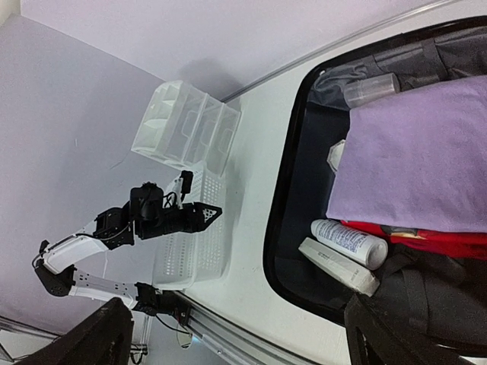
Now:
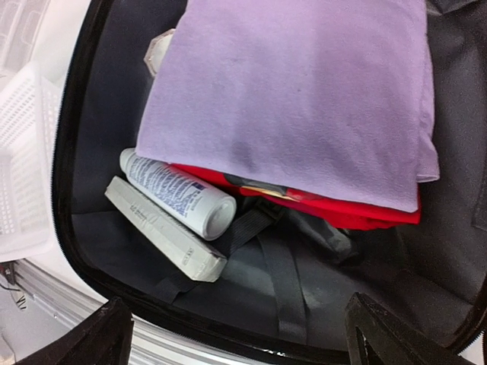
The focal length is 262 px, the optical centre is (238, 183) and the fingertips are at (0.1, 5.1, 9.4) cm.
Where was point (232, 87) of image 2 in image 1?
[382, 173]
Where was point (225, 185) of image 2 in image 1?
[381, 235]
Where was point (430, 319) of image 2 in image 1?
out of view
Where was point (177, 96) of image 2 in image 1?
[351, 180]
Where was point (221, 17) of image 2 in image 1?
[371, 130]
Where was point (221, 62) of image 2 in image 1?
[375, 159]
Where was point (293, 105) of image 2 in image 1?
[417, 178]
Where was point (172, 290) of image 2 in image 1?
[340, 303]
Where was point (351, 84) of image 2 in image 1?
[450, 158]
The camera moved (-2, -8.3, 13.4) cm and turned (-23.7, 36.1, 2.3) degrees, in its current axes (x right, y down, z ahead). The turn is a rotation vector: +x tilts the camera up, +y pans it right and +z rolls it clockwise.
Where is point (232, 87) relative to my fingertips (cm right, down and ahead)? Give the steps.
Match in image 1: (382, 173)
Lens distortion: too large to triangulate
Depth: about 20.8 cm
Right of the camera: about -0.5 cm
Down from the camera: about -8.0 cm
From the fingertips = (right, down, depth) - fingertips = (-0.5, -8.0, 20.8) - (0.1, 5.1, 9.4) = (-0.6, -13.1, 11.4) cm
Between the fingers? no
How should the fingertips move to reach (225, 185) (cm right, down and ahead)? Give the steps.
Match in image 1: (381, 235)
Lens distortion: too large to triangulate
Depth: about 23.4 cm
Right of the camera = (x - centre x) * depth / focal length = (225 - 238) * 23.4 / 262 = -1.2 cm
Down from the camera = (y - centre y) * depth / focal length = (185 - 183) * 23.4 / 262 = 0.2 cm
From the fingertips = (right, down, depth) - fingertips = (-1.2, 0.2, 23.4) - (0.1, 5.1, 9.4) = (-1.3, -4.9, 14.0) cm
Between the fingers? no
